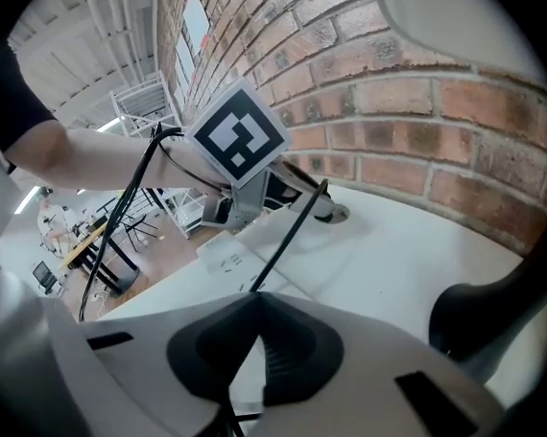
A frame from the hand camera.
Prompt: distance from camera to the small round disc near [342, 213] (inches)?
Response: 9 inches

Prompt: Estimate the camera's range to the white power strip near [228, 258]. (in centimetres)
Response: 16 centimetres

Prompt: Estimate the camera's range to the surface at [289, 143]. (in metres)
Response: 0.10 metres

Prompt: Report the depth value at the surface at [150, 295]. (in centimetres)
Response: 16 centimetres

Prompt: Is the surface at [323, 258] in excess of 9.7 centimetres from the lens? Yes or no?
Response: yes

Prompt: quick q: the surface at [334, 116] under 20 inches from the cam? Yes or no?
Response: yes

